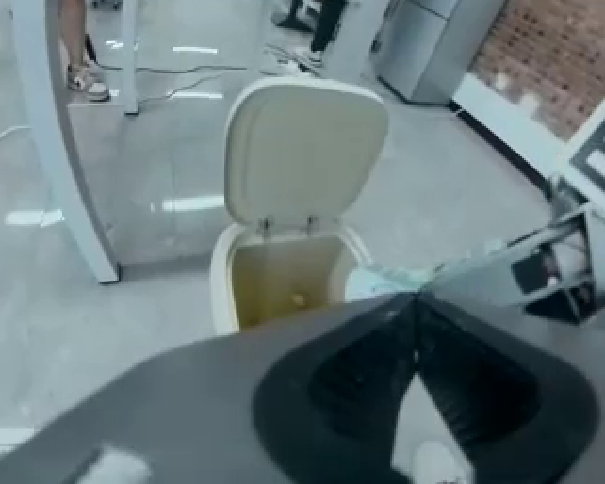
The z-distance from the camera to the surface at (556, 277) is 12cm.
Between the surface at (179, 228) and the surface at (530, 113), the one that comes first in depth is the surface at (179, 228).
The actual distance between the surface at (432, 17) and the surface at (556, 277) is close to 190cm.
The surface at (385, 260) lies at roughly 90cm from the camera.
